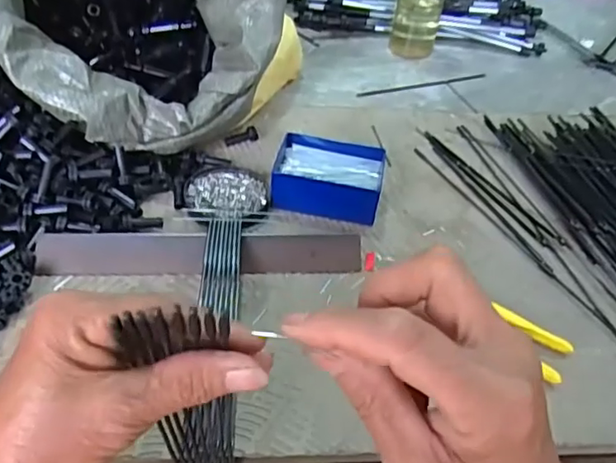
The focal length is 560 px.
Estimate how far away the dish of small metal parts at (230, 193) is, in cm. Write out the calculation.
Opposite edges: (183, 197), (268, 197)
Actual size ≈ 8.6 cm
Size in the image = 268 - 183 = 85 px
Distance = focal length × actual size / size in the image = 560 × 8.6 / 85 = 56.7 cm
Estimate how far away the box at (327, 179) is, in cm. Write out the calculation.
Opposite edges: (271, 169), (381, 189)
Actual size ≈ 11.6 cm
Size in the image = √((381 - 271)² + (189 - 169)²) = 112 px
Distance = focal length × actual size / size in the image = 560 × 11.6 / 112 = 58.0 cm
